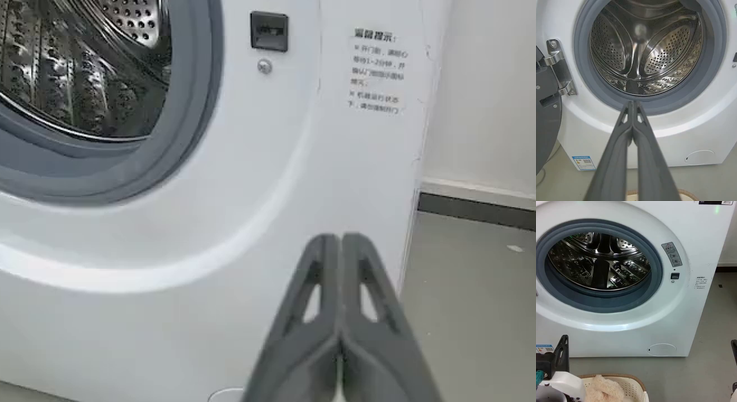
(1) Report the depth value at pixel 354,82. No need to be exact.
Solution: 310 millimeters
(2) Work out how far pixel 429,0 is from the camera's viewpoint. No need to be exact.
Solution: 273 millimeters
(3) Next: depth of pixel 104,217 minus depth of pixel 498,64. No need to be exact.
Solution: -296 millimeters
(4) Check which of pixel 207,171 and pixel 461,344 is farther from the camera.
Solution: pixel 461,344
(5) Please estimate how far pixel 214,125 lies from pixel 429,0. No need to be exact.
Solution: 170 millimeters
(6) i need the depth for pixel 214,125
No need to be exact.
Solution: 385 millimeters
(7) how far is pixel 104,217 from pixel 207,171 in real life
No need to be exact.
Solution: 117 millimeters
